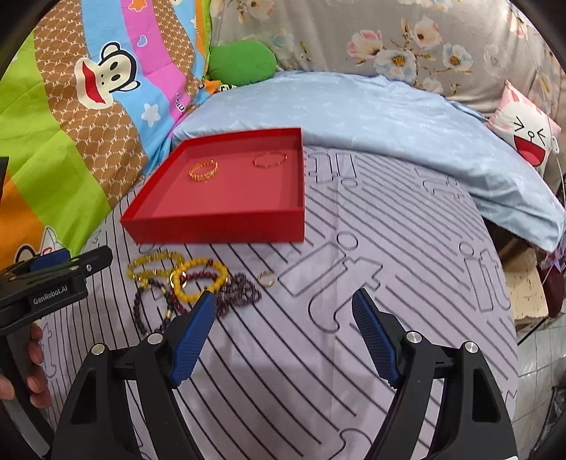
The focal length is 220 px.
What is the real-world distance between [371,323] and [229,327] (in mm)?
145

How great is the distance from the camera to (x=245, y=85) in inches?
32.01

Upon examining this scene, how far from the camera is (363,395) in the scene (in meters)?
0.14

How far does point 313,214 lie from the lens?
28.0 cm

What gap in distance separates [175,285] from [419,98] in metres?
1.04

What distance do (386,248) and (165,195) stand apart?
1.151ft

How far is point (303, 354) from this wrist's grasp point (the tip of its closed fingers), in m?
0.08

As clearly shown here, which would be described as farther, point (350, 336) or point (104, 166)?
point (104, 166)

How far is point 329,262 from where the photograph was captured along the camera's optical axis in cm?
23.1

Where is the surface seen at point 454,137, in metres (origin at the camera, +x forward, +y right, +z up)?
(0.414, 0.466, 0.274)

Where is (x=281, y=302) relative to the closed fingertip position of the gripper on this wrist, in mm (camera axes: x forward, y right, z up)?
(75, -3, -25)

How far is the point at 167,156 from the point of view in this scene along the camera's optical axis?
47.2cm

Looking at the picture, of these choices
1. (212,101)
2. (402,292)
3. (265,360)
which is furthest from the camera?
(212,101)

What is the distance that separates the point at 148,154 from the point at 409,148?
1.850 feet

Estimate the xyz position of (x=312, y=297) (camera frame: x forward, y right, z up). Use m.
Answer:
(0.205, 0.027, -0.057)

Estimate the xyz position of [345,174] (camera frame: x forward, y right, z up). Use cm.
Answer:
(33.8, 10.0, 10.3)

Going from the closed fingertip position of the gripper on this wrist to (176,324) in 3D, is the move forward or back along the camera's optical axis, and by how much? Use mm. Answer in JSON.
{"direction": "back", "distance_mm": 49}

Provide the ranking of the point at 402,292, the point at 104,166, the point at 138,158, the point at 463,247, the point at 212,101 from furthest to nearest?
1. the point at 212,101
2. the point at 138,158
3. the point at 104,166
4. the point at 463,247
5. the point at 402,292

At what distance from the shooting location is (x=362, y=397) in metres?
0.14

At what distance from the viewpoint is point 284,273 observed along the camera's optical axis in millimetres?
225

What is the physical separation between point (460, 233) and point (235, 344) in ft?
1.05

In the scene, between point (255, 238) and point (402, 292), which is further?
point (255, 238)

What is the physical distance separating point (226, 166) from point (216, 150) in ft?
0.20

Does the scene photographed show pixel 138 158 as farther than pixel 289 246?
Yes

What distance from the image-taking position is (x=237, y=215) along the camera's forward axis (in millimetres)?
216

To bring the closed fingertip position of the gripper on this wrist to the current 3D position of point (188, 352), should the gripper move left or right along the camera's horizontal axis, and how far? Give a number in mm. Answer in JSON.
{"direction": "left", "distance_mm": 39}

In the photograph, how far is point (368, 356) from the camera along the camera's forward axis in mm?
161
